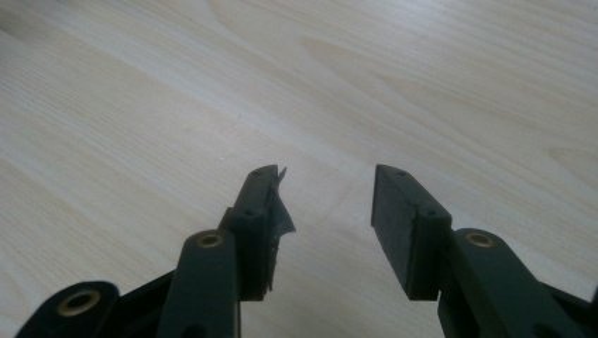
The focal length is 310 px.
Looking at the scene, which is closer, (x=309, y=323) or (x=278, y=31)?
(x=309, y=323)

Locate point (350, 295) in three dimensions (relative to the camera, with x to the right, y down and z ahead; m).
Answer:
(0.023, 0.057, 0.137)

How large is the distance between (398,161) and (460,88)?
0.185 ft

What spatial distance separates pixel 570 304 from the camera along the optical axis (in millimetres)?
60

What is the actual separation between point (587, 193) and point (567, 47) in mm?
85

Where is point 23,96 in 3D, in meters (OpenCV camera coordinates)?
(-0.161, -0.042, 0.178)

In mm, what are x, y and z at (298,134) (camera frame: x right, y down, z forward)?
(0, -18, 163)

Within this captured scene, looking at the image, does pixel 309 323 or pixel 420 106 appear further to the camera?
pixel 420 106

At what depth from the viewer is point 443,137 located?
15.9 centimetres

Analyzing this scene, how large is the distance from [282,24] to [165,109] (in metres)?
0.086

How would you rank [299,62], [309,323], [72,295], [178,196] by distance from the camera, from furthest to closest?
[299,62] > [178,196] > [309,323] > [72,295]

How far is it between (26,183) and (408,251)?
192 mm

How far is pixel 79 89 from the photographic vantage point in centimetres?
17.8

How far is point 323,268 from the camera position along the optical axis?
141mm

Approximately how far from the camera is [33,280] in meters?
0.146

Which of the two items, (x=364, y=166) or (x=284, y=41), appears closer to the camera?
(x=364, y=166)

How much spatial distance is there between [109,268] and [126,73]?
0.110 meters

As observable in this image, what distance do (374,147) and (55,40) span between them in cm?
20.5

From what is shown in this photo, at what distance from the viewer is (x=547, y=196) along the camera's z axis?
147 millimetres

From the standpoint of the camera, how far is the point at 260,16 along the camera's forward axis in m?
0.188

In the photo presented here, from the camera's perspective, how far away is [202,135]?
16.5cm

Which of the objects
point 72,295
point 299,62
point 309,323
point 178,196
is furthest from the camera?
point 299,62

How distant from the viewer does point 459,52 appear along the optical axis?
0.570 ft
